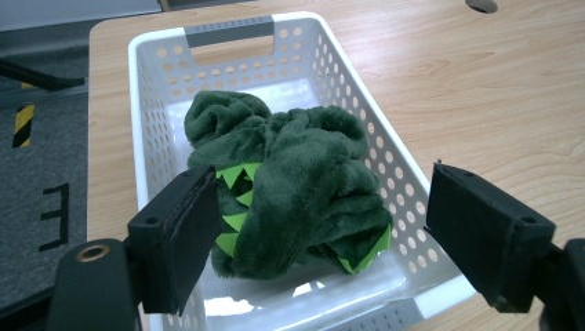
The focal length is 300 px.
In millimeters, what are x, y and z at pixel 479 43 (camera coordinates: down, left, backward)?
(-164, -254, -399)

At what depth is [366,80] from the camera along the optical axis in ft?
1.139

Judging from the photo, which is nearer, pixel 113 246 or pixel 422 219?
pixel 113 246

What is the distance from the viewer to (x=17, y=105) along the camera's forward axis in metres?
1.059

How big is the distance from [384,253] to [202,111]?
0.181 m

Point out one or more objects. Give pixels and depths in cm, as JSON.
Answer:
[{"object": "basket", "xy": [228, 32], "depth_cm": 26.7}, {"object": "plush toy", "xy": [297, 179], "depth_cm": 16.3}]

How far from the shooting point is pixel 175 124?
0.293 metres

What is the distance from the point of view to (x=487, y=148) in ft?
0.994

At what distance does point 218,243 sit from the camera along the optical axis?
0.542 ft

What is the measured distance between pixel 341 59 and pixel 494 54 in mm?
268

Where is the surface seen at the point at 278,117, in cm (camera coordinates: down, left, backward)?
(-3.5, 1.0, -22.0)

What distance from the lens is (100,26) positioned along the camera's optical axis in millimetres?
373

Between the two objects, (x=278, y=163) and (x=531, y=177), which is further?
(x=531, y=177)

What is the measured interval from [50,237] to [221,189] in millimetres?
907

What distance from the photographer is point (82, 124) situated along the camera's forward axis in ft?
3.390

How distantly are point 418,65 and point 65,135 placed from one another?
1125 millimetres

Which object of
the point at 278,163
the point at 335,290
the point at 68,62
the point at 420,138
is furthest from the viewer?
the point at 68,62

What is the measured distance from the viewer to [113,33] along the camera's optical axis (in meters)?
0.367
